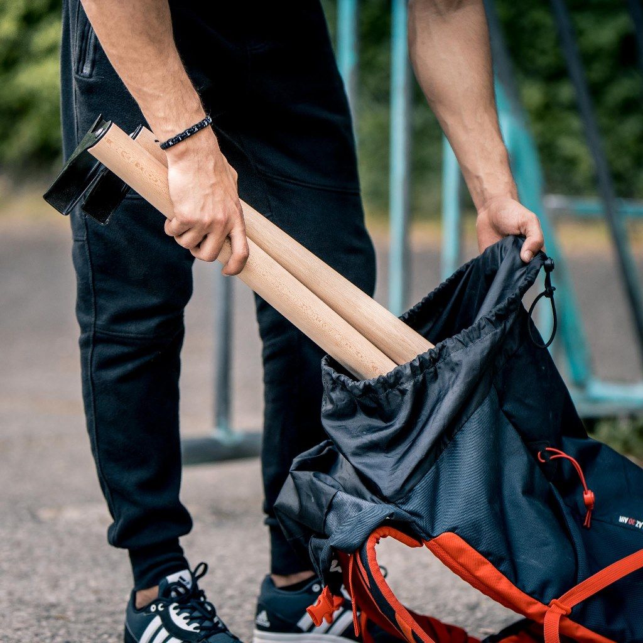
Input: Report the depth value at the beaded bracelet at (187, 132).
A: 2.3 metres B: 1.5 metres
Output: B
